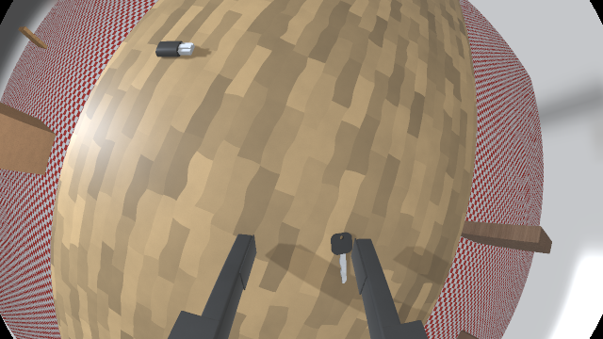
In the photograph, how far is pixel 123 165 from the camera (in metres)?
0.154

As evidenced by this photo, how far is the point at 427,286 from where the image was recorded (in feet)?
0.662

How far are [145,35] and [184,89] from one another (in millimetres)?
117

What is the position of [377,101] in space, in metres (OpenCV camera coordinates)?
(0.084, -0.075, 0.211)

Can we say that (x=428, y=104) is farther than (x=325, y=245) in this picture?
Yes

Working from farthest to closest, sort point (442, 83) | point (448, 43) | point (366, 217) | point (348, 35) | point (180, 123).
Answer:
point (448, 43)
point (442, 83)
point (348, 35)
point (366, 217)
point (180, 123)

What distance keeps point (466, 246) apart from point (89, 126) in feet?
7.262

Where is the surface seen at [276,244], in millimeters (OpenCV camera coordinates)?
(-22, 66, 176)

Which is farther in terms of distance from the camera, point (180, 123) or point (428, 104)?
point (428, 104)

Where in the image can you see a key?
(342, 250)

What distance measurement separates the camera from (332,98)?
20.0 centimetres

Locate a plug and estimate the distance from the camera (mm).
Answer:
(173, 49), 161 mm

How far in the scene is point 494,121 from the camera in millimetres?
1620

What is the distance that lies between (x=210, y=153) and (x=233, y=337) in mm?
187

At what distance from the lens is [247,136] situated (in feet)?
0.593

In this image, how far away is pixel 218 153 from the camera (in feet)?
0.572

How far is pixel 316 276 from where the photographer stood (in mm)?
179

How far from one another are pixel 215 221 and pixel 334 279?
0.124 metres

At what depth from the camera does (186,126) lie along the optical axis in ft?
0.560
